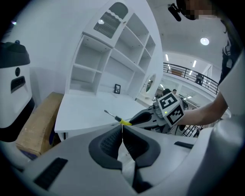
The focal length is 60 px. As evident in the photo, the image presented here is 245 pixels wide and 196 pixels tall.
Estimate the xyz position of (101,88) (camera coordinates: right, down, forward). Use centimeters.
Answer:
(-30.4, -12.3, 81.4)

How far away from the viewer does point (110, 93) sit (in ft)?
2.90

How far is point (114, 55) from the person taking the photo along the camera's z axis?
0.62m

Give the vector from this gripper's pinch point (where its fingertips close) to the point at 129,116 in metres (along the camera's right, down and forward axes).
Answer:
(0.055, 0.108, 0.363)

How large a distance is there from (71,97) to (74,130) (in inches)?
12.01

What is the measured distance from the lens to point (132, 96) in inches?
44.56

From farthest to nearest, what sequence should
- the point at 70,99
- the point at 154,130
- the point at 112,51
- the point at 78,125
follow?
the point at 112,51, the point at 70,99, the point at 78,125, the point at 154,130

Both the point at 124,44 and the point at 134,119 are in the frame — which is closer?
the point at 134,119

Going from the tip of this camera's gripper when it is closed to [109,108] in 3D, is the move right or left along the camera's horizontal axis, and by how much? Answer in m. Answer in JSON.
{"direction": "left", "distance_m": 0.109}

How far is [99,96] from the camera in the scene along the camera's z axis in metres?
0.62

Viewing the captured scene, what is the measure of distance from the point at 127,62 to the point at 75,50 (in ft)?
1.99

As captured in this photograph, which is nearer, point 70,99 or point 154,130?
point 154,130

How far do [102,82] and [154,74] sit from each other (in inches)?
64.01

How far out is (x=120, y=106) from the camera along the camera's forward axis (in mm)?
590

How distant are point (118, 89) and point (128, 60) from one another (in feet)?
1.63

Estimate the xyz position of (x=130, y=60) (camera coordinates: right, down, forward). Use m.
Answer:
(0.101, -0.441, 0.640)

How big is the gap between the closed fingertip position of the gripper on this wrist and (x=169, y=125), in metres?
0.14

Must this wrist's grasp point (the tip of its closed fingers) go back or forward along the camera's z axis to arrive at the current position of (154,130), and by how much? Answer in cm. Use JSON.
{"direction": "forward", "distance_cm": 4.3}

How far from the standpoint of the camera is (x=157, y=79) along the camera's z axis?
191.1 centimetres

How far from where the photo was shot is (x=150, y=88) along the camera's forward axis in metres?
1.89

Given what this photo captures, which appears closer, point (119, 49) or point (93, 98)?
point (93, 98)

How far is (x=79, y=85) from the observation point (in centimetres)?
59.5

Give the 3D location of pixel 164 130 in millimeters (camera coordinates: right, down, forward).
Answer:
(136, 107, 143)

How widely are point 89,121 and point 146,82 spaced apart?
5.333ft

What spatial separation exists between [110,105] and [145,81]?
4.354ft

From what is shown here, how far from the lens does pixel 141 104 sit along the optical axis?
37.03 inches

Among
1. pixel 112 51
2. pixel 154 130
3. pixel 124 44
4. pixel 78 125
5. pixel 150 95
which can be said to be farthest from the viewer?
pixel 150 95
